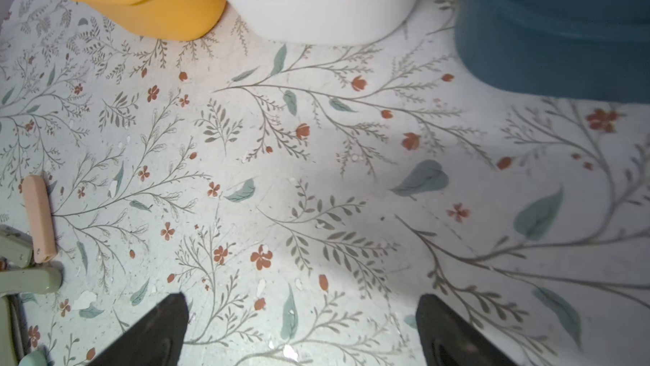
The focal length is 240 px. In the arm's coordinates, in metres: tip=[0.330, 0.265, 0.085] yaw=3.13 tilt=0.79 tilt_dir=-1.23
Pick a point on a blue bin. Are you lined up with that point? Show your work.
Blue bin: pixel (558, 38)
Going straight down, the gripper lands at: (339, 283)
Error right in the picture ≈ 0.100 m
Error up in the picture ≈ 0.094 m
Picture right, in the arm's axes = (cos(yaw), sin(yaw)) = (cos(3.13), sin(3.13)) = (-1.000, 0.012)
Picture up, in the arm's axes = (-sin(yaw), cos(yaw)) = (-0.012, -1.000)
Move = error right × picture right + error up × picture up = 0.100 × (-1.000, 0.012) + 0.094 × (-0.012, -1.000) = (-0.101, -0.093) m
Target = tip + move = (0.330, 0.265) + (-0.101, -0.093) = (0.229, 0.172) m
Length of the move = √((-0.101)² + (-0.093)²) = 0.137 m
Lined up (within 0.02 m)? 0.137 ≥ 0.02, so no
